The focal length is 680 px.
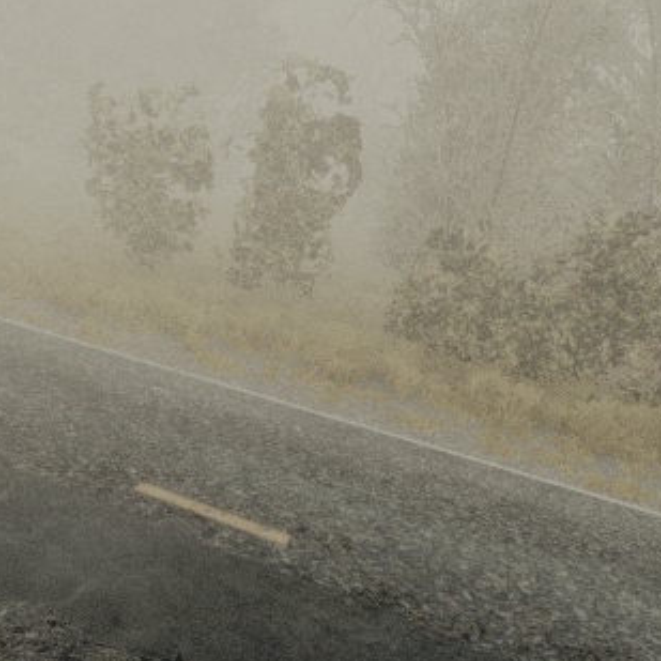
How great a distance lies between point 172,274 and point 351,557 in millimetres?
10526

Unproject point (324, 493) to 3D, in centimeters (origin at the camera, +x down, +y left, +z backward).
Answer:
(165, 8, -674)

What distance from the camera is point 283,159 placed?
14.7 meters

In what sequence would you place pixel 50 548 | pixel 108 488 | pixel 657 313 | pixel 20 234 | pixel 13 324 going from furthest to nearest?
pixel 20 234, pixel 657 313, pixel 13 324, pixel 108 488, pixel 50 548

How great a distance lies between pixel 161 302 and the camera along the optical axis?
12.2 meters

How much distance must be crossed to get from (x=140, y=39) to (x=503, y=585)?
34468 mm

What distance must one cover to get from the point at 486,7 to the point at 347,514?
1488cm

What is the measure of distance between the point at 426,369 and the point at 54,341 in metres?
6.66

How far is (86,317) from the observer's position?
12.2m

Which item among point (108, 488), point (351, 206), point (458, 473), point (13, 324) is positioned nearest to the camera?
point (108, 488)

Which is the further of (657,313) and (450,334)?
(450,334)

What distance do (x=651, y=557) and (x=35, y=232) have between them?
1607cm

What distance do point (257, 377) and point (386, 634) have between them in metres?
6.39

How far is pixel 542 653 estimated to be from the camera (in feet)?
16.3

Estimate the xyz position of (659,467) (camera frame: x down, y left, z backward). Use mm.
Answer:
(2047, -4618, -10396)

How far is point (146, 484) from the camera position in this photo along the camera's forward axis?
19.9 feet

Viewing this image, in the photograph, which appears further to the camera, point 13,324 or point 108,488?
point 13,324

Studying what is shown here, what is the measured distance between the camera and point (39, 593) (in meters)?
4.30

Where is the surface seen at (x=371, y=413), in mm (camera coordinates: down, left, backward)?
(1281, -549, -10196)

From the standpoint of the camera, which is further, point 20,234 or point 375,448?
point 20,234

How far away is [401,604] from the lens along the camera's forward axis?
515cm

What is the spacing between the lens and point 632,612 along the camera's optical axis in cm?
583

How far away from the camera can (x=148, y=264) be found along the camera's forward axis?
15.4 m
